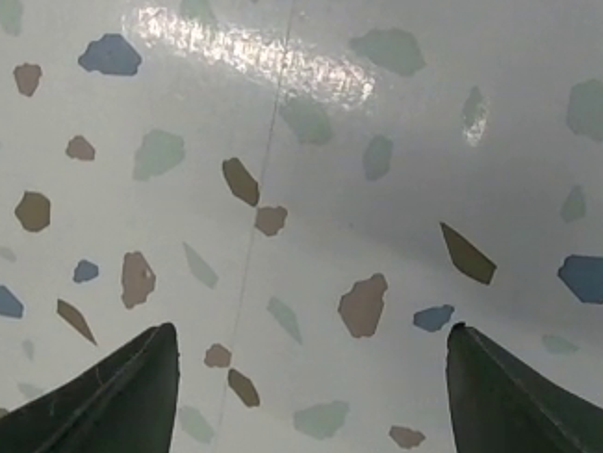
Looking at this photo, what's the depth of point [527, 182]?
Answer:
164 mm.
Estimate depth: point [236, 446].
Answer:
231 mm.
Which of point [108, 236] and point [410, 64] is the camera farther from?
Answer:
Point [108, 236].
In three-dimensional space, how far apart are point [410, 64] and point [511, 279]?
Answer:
56 mm.
